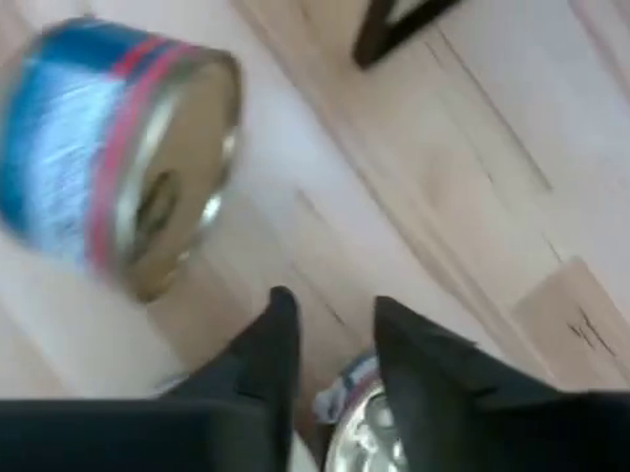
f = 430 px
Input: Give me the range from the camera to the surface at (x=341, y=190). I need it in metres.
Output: 0.191
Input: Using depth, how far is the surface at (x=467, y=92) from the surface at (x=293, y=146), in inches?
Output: 3.3
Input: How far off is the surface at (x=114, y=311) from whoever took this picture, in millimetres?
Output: 180
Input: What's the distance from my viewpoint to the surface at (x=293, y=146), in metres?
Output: 0.190
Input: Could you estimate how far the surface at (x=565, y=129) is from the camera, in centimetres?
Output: 20.2
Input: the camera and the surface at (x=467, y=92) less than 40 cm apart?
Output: yes
